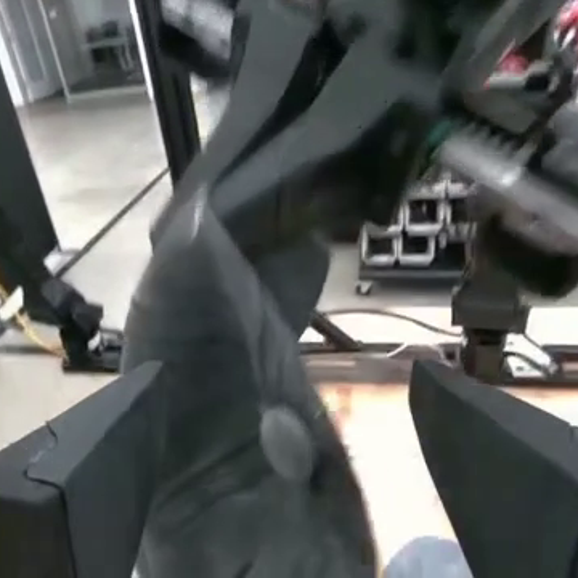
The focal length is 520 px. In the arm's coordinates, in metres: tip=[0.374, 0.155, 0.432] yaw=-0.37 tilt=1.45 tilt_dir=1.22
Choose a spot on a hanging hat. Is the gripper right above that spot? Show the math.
Hanging hat: at (233, 321)
Going straight down, the gripper lands at: (313, 545)
Offset right in the image ≈ -0.011 m
Offset up in the image ≈ 0.022 m
Image right, in the arm's axes = (cos(yaw), sin(yaw)) = (cos(-0.37), sin(-0.37)) = (0.932, -0.362)
Image up, in the arm's axes = (-sin(yaw), cos(yaw)) = (0.362, 0.932)
Move = offset right × image right + offset up × image up = -0.011 × (0.932, -0.362) + 0.022 × (0.362, 0.932) = (-0.002, 0.024) m
Target = tip + move = (0.374, 0.155) + (-0.002, 0.024) = (0.372, 0.179) m
Distance to move = √((-0.002)² + 0.024²) = 0.024 m
Lined up (within 0.02 m)? 0.024 ≥ 0.02, so no
